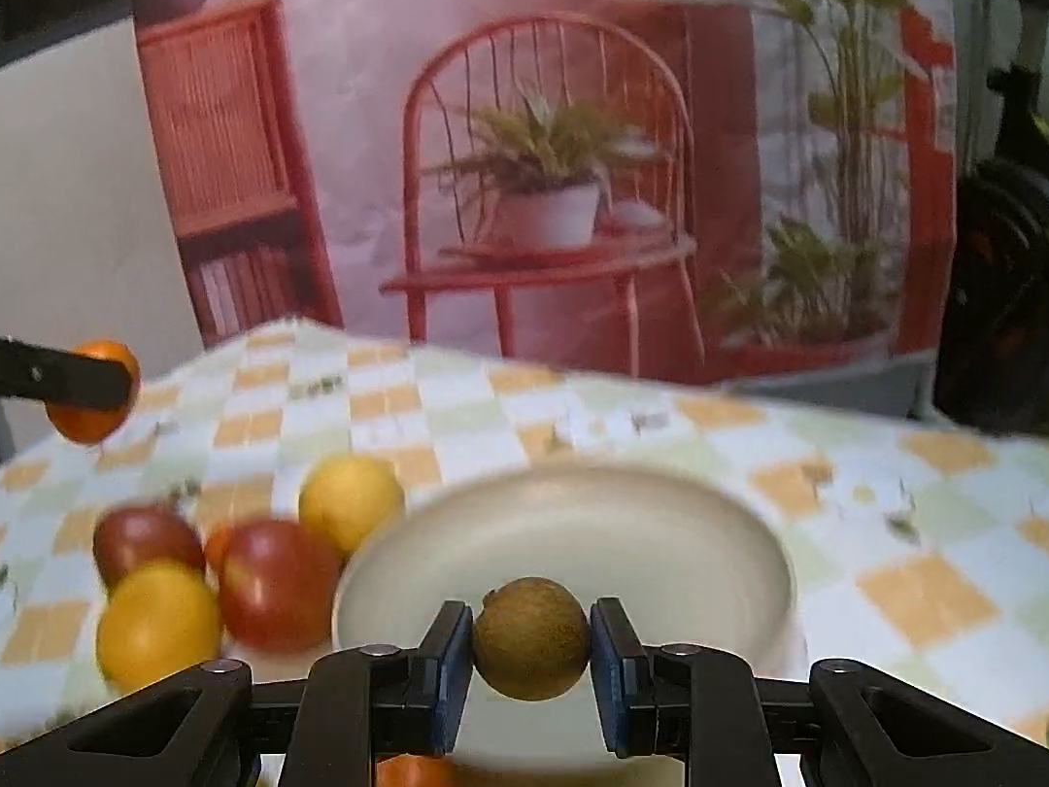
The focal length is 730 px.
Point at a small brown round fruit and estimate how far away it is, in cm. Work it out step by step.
Pixel: (531, 639)
Opposite edges: (531, 577), (531, 701)
Size in the image = 701 - 577 = 124 px
Actual size ~ 2.3 cm
Distance from the camera = focal length * actual size / size in the image = 730 * 2.3 / 124 = 13.5 cm
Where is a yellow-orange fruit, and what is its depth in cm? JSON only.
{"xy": [162, 625], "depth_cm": 27.4}
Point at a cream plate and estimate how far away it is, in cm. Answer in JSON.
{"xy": [662, 537], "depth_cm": 35.3}
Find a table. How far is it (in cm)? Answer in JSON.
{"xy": [1002, 596], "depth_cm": 28.5}
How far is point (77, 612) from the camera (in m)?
0.35
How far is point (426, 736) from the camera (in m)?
0.10
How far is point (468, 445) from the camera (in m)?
0.48
